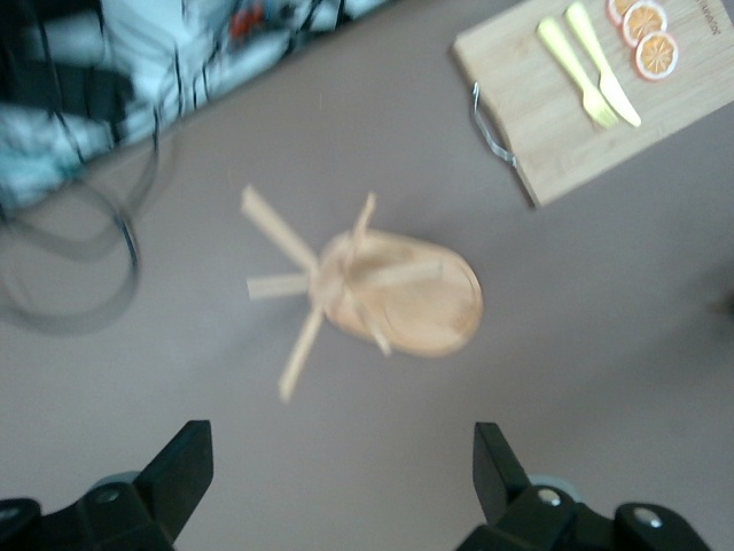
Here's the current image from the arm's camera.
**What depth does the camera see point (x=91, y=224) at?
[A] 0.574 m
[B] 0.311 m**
[A]

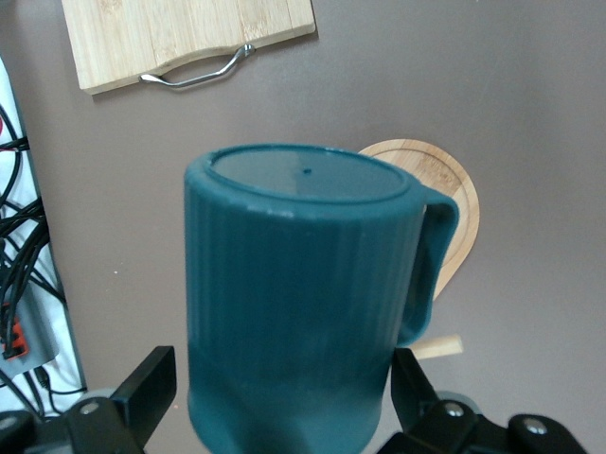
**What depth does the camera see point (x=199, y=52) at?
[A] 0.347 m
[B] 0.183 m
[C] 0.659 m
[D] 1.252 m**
[A]

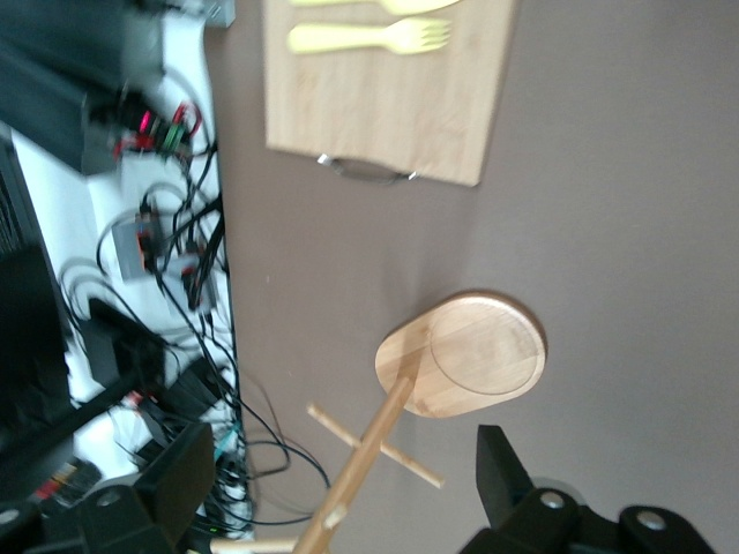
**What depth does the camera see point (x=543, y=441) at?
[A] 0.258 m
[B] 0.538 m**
[B]

